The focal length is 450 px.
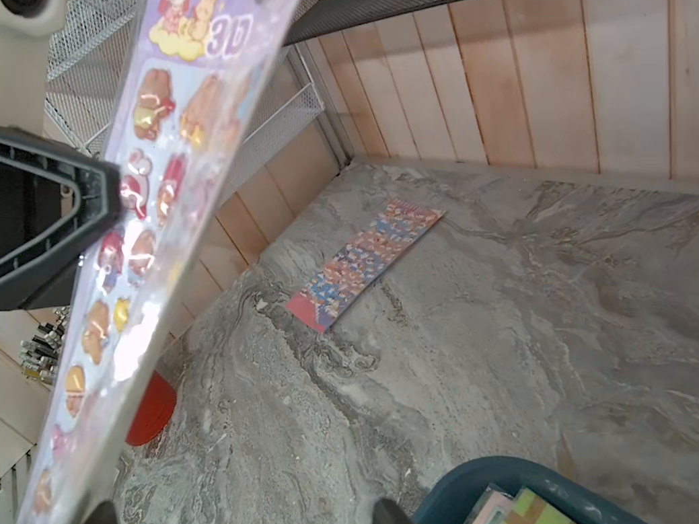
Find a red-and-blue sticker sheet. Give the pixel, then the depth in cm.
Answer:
[366,264], 62.4 cm

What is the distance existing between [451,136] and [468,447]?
43.9 cm

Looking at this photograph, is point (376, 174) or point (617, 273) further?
point (376, 174)

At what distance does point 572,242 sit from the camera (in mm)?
511

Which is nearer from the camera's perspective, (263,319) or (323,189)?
(263,319)

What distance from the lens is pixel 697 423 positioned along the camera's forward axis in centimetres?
36.1

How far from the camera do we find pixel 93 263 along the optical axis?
0.131 metres

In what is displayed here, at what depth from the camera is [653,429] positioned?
367 mm

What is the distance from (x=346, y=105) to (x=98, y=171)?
719 mm

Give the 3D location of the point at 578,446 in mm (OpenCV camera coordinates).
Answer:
(161, 127, 376)

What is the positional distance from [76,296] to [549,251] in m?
0.475

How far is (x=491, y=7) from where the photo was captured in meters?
0.553

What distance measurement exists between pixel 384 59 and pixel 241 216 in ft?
1.036

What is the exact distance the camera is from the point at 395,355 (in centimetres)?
49.9

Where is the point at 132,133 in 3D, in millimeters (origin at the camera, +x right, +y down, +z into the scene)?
(-67, -37, 128)

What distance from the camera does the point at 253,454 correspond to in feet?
1.573

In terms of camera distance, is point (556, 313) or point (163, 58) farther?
point (556, 313)

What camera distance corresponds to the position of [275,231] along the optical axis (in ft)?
2.619
